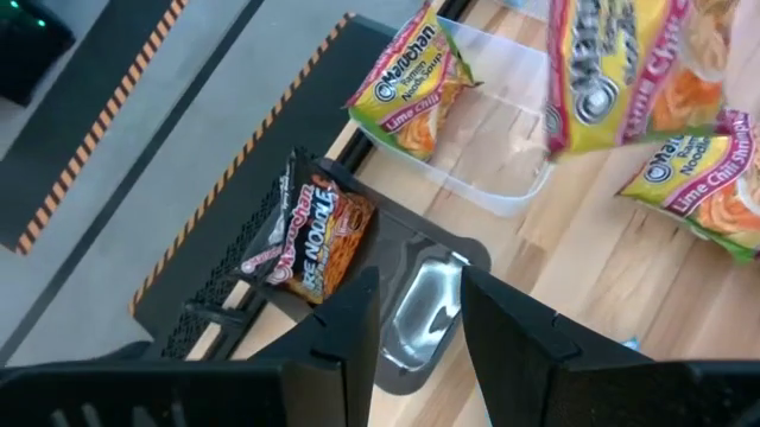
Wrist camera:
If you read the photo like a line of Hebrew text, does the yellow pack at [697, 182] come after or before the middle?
Before
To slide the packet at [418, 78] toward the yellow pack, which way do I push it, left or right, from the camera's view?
Right
